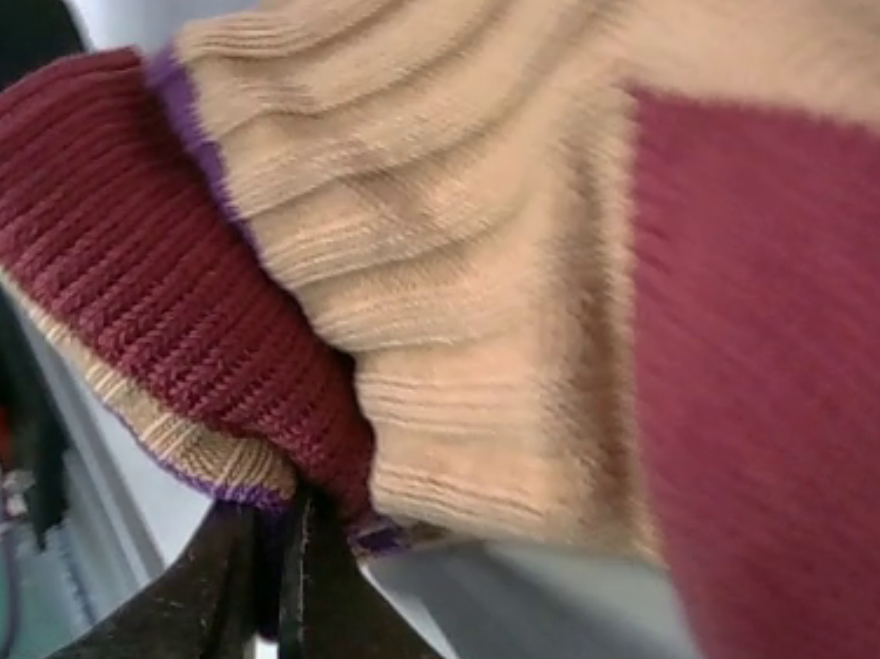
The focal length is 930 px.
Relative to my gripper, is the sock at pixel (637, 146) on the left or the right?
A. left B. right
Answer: B
